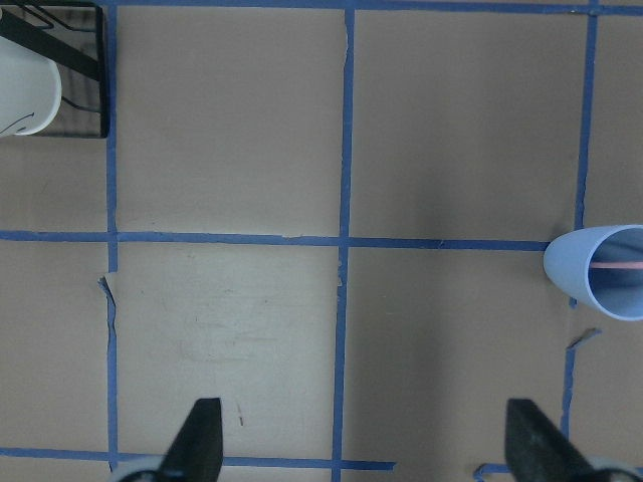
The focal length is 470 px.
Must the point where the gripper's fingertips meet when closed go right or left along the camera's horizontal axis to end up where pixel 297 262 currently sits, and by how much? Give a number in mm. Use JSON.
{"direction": "left", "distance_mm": 40}

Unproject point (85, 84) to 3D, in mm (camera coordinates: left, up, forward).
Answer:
(236, 157, 461)

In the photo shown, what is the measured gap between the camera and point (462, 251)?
480mm

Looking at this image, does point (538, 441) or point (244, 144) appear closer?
point (538, 441)

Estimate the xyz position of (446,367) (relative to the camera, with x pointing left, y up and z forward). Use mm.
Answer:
(-128, -130, 489)

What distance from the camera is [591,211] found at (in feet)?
1.565

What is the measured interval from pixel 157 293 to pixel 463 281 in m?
0.319

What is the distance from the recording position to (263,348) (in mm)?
489

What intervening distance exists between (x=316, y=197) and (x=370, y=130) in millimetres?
87

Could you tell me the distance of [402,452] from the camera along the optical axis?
0.495 meters

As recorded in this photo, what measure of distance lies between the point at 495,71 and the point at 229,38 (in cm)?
27.0

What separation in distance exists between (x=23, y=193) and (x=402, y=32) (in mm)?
421

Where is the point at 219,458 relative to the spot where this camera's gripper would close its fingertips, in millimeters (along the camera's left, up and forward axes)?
(45, -9, -16)

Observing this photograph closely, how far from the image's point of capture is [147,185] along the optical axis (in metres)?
0.479

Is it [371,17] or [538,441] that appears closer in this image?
[538,441]

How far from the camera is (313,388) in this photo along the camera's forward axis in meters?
0.491

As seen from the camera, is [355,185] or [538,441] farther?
[355,185]

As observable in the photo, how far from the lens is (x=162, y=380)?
1.617 ft

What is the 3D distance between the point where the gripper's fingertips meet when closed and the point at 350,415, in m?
0.356

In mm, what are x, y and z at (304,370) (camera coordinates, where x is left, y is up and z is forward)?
(20, -134, 490)

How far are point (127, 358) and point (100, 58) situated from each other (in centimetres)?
30.8

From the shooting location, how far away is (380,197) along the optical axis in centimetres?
47.7

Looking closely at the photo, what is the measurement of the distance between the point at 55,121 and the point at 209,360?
0.951 ft

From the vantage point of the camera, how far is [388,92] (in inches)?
18.52

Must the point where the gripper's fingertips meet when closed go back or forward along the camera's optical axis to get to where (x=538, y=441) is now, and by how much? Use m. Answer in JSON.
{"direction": "back", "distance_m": 0.037}
